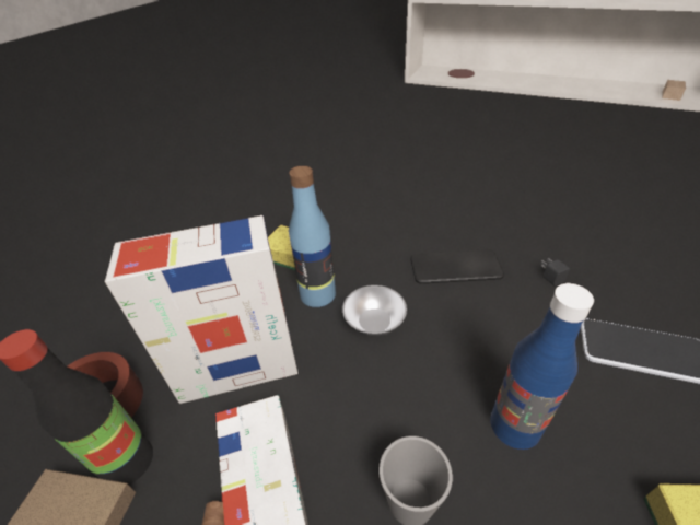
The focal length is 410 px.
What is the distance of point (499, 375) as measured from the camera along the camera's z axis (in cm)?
56.5

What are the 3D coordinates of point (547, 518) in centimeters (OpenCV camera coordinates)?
(20.8, 27.0, 43.5)

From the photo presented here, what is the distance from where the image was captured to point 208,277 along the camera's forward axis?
43.2 cm

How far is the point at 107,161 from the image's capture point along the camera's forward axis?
3.608ft

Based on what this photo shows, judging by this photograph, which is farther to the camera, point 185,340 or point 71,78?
point 71,78

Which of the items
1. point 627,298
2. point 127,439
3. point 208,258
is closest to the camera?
point 208,258

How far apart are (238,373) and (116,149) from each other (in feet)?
3.001

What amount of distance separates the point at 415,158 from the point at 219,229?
693mm

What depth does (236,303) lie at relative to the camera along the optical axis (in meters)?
0.466

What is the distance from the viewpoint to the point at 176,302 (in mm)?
442

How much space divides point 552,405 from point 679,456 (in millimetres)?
195

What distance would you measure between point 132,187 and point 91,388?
714 mm

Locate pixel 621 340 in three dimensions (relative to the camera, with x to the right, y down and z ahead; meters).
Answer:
(0.387, 0.111, 0.588)

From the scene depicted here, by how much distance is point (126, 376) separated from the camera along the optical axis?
0.534 meters

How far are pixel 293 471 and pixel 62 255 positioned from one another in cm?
67.5

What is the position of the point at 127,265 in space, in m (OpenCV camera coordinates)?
(-0.226, 0.003, 0.419)

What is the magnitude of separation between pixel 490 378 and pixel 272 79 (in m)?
1.378

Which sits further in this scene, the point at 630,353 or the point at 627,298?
the point at 627,298

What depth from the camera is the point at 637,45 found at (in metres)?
1.262

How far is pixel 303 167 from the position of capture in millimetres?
551

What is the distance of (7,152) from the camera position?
3.835ft

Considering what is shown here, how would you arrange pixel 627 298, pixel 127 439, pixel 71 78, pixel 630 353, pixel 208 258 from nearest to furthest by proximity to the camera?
pixel 208 258 → pixel 127 439 → pixel 630 353 → pixel 627 298 → pixel 71 78

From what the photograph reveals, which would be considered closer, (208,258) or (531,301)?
(208,258)
